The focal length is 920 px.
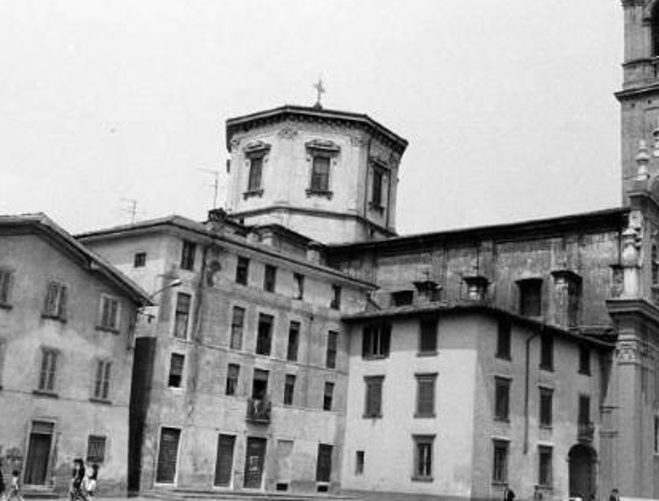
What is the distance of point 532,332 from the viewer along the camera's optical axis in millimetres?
43210

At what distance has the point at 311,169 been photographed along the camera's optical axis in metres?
58.9

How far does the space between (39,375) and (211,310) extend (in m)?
9.01

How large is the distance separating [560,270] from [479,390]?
10799 mm

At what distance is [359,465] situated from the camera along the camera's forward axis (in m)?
44.6

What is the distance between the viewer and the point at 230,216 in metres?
59.5

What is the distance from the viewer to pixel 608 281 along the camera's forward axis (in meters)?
47.9

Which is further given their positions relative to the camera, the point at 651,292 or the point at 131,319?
the point at 651,292

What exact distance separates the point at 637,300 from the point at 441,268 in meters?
11.9

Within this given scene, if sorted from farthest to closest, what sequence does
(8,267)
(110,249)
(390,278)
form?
(390,278), (110,249), (8,267)

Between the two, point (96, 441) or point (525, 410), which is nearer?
point (96, 441)

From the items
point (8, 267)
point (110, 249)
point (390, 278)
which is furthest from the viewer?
point (390, 278)

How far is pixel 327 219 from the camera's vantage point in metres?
58.7

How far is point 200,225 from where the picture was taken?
135 ft

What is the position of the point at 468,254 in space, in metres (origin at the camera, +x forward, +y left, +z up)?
(52.70, -8.01, -0.23)

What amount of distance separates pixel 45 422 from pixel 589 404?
2653 cm

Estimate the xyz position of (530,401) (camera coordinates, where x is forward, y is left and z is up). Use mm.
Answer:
(42822, -9461, -7102)

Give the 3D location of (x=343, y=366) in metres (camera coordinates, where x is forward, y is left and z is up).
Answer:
(46.39, -0.73, -5.84)

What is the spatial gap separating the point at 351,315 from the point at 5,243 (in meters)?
18.9

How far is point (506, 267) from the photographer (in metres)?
51.1

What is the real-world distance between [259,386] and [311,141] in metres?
20.9

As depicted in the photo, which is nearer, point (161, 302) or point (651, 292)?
point (161, 302)

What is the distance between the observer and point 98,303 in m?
36.5
